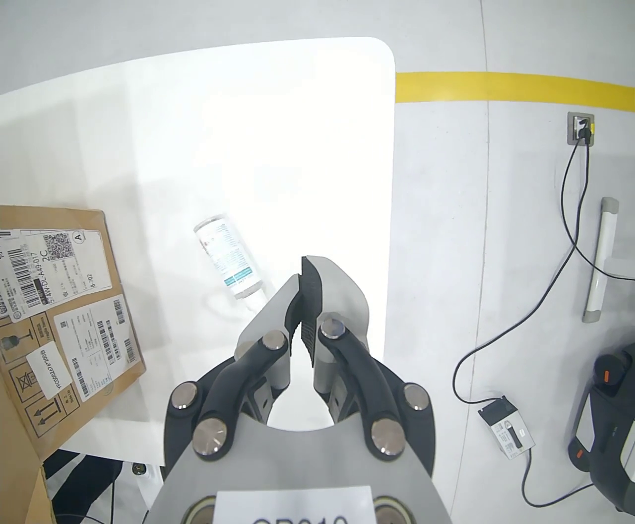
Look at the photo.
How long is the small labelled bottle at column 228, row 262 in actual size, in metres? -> ~0.111 metres
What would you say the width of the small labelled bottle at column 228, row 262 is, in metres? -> ~0.047 metres
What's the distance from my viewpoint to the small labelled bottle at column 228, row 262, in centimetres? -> ~30.6 centimetres
